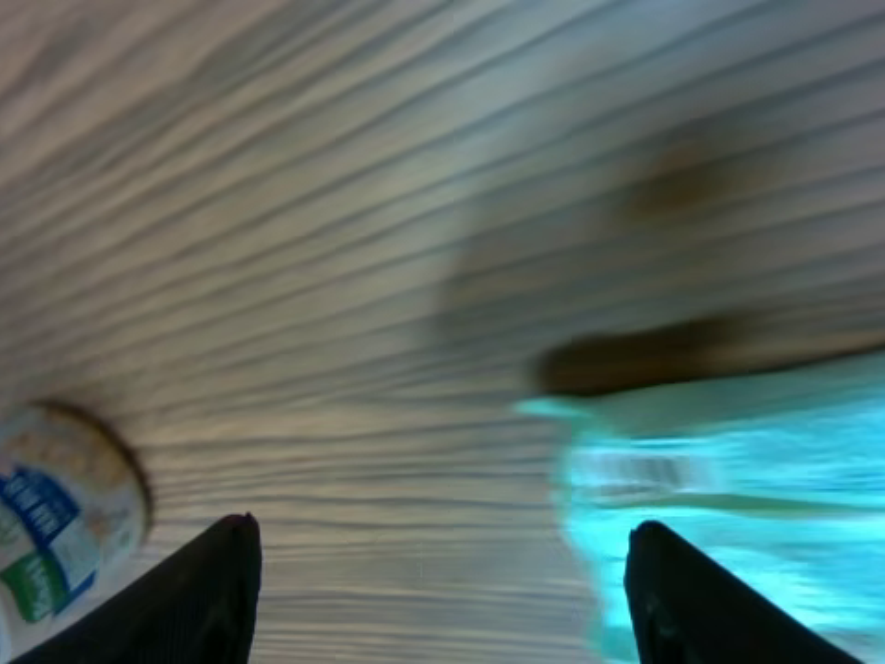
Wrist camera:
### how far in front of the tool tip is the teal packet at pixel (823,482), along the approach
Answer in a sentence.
The fingertips would draw level with the teal packet at pixel (823,482) after a forward move of 4.7 cm.

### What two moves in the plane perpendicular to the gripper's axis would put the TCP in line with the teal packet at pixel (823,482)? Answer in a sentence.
It's 9.3 cm right and 2.5 cm down in the gripper's frame.

